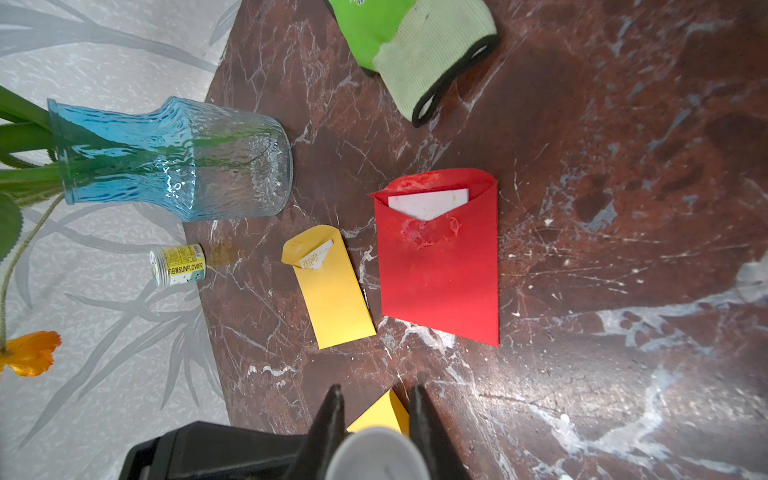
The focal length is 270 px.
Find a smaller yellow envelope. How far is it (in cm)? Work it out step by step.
Pixel: (340, 315)
Edge pixels: (305, 231), (345, 342)
Span in pixels = sqrt((345 - 305)**2 + (342 - 231)**2) = 118 px
True span ~ 12.8 cm
Distance from the camera = focal length * true span / span in pixels = 270 * 12.8 / 118 = 29.3 cm
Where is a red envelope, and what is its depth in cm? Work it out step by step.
Pixel: (438, 257)
Edge pixels: (433, 171), (435, 328)
Span in pixels = sqrt((435 - 433)**2 + (328 - 171)**2) = 157 px
True span ~ 12.2 cm
Distance from the camera = focal length * true span / span in pixels = 270 * 12.2 / 157 = 21.0 cm
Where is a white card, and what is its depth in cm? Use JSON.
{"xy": [425, 205], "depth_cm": 21.8}
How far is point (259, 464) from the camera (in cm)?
12.0
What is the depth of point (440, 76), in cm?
18.6
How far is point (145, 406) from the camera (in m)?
0.596
